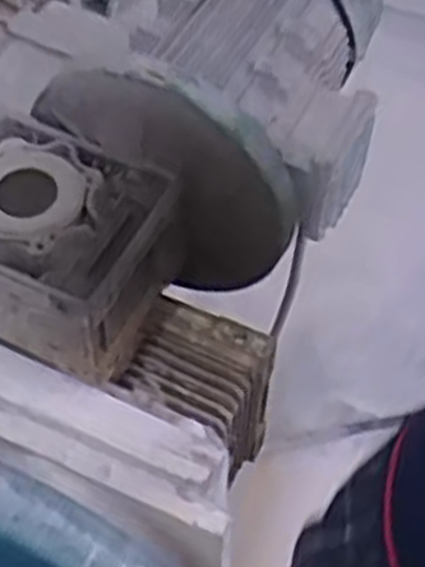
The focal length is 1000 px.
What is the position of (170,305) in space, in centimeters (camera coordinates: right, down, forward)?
(-3.1, 1.6, 73.4)

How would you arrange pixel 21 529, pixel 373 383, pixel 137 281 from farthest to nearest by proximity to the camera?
pixel 373 383, pixel 137 281, pixel 21 529

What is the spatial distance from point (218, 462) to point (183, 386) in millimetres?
92

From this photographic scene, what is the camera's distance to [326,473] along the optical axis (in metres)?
1.398

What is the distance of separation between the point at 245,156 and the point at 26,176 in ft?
0.452

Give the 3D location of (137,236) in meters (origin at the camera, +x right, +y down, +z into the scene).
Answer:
(-0.047, -0.029, 0.618)

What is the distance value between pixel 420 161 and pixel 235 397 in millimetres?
1091

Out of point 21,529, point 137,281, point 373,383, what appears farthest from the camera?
point 373,383

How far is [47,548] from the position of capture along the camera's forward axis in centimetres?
57.6

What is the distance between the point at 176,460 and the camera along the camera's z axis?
2.053ft

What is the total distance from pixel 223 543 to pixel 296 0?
36.6 centimetres

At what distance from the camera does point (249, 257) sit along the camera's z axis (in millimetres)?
672

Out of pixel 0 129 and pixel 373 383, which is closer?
pixel 0 129

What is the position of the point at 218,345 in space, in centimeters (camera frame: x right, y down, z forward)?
(0.4, 4.5, 72.2)

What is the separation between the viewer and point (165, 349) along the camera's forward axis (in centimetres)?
72.0

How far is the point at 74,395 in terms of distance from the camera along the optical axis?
65.1cm

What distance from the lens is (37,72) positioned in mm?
1141

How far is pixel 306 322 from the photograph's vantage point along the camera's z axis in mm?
1530

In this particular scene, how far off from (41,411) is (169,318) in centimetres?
12.8

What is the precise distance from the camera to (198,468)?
2.050ft

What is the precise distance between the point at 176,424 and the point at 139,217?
0.442ft

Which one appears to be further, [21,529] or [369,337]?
[369,337]

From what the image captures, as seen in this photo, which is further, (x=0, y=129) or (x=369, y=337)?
(x=369, y=337)
